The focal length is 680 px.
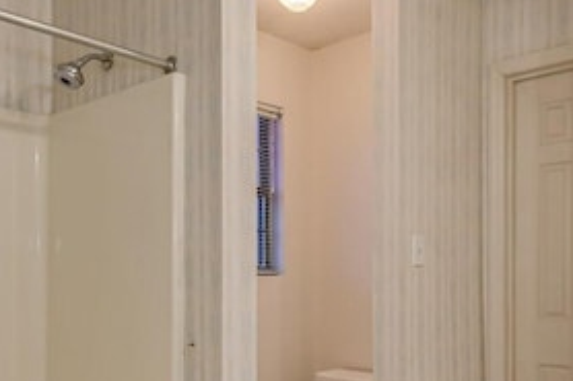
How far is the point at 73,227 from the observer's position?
220cm

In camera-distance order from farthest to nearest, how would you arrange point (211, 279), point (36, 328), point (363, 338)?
point (363, 338) → point (36, 328) → point (211, 279)

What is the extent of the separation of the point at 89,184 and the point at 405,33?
1.33 metres

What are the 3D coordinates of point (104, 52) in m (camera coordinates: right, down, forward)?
(-0.54, -0.40, 1.97)

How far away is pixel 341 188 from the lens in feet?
11.9

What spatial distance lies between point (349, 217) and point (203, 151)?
5.89 ft

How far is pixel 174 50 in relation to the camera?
201cm

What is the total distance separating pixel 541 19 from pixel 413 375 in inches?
61.1

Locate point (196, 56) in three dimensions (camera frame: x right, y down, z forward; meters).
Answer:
(-0.26, -0.37, 1.95)

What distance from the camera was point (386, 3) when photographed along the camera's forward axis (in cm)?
273

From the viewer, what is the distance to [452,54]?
9.81 feet

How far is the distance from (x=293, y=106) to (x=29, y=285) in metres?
1.92

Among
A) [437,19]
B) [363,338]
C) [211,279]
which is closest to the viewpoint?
[211,279]

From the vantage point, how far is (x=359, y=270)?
354 centimetres

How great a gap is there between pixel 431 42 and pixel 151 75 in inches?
49.9

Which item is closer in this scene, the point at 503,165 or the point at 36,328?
the point at 36,328

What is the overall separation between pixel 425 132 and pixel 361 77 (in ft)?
3.10

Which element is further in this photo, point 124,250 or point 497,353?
point 497,353

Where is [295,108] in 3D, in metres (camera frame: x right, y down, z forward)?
(0.03, -0.43, 3.76)

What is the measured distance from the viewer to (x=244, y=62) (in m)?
1.95

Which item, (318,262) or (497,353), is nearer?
(497,353)

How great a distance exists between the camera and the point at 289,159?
368 centimetres

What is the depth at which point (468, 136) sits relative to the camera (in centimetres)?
306
